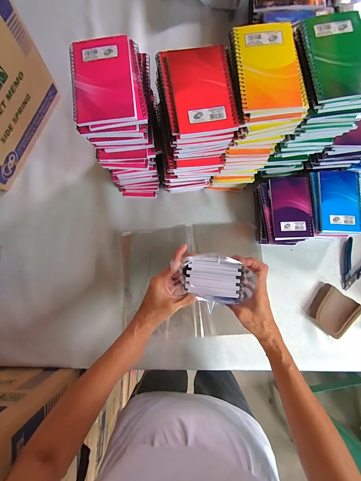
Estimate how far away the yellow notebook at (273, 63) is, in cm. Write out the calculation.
Edges: (262, 23), (278, 113)
Physical size ~ 12.5 cm
Size in the image = sqrt((278 - 262)**2 + (113 - 23)**2) = 91 px
Focal length ~ 220 px
Distance from the camera = focal length * physical size / size in the image = 220 * 12.5 / 91 = 30.2 cm
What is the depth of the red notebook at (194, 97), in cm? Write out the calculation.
Edges: (188, 48), (204, 136)
Physical size ~ 12.3 cm
Size in the image = sqrt((204 - 188)**2 + (136 - 48)**2) = 89 px
Distance from the camera = focal length * physical size / size in the image = 220 * 12.3 / 89 = 30.4 cm
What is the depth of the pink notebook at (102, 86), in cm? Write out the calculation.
Edges: (97, 38), (106, 122)
Physical size ~ 11.9 cm
Size in the image = sqrt((106 - 97)**2 + (122 - 38)**2) = 84 px
Distance from the camera = focal length * physical size / size in the image = 220 * 11.9 / 84 = 31.2 cm
